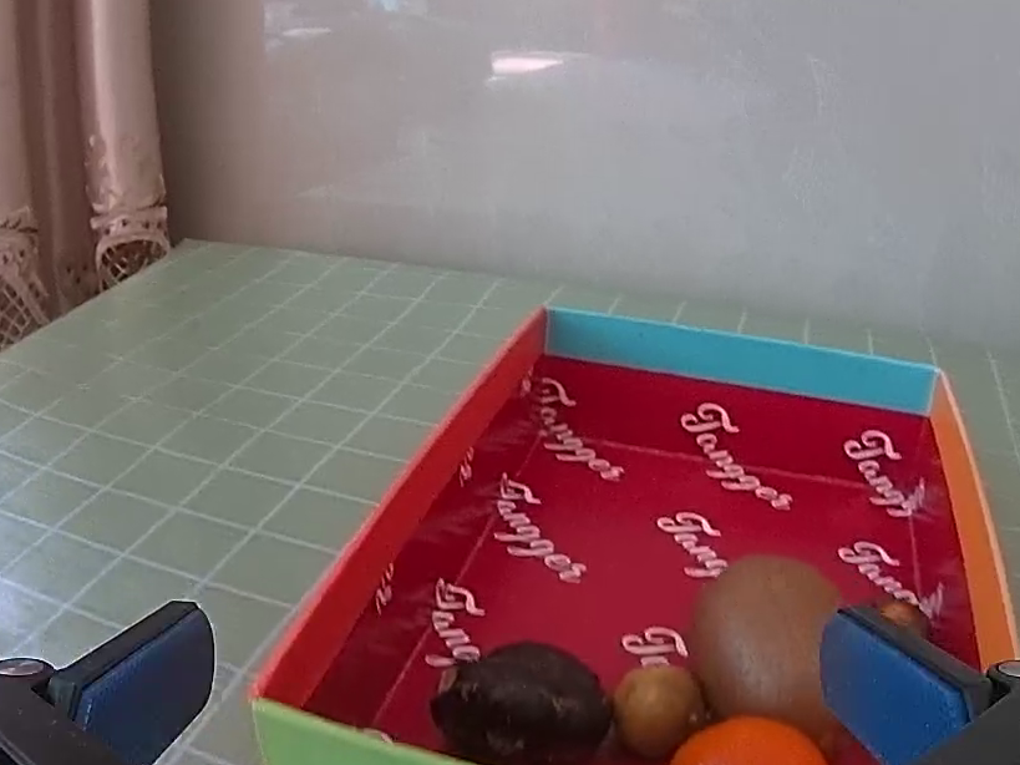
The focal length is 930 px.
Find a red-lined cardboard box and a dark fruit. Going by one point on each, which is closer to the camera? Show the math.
Red-lined cardboard box: pixel (397, 525), depth ~ 25.7 cm
Dark fruit: pixel (522, 705), depth ~ 21.3 cm
Comparison: 21.3 < 25.7
Closer to the camera: dark fruit
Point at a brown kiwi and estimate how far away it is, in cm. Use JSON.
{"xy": [771, 631], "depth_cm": 22.8}
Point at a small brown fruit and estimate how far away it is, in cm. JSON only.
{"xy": [655, 712], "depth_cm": 22.7}
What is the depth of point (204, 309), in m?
0.527
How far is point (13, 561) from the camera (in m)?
0.303
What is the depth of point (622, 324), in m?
0.375
